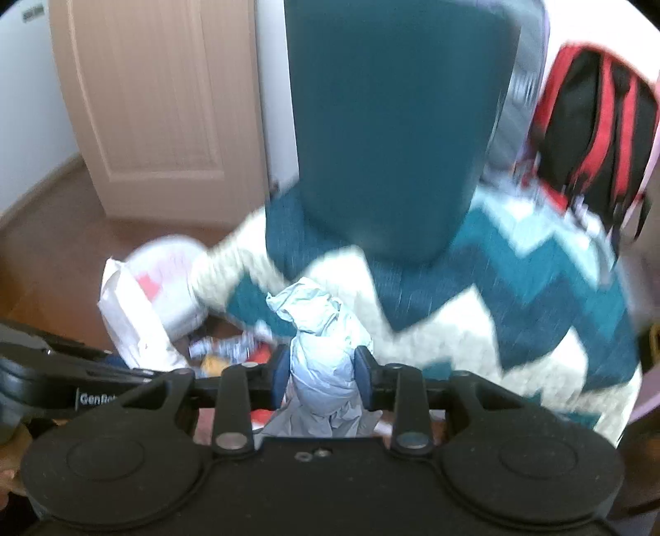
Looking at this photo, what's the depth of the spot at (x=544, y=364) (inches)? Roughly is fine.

11in

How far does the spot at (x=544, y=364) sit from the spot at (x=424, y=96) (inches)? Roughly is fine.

12in

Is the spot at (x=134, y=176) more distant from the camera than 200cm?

No

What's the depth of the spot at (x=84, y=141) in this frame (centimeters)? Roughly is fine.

78cm

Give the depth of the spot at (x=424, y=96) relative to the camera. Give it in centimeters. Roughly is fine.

19cm

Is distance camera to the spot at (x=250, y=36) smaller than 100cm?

Yes

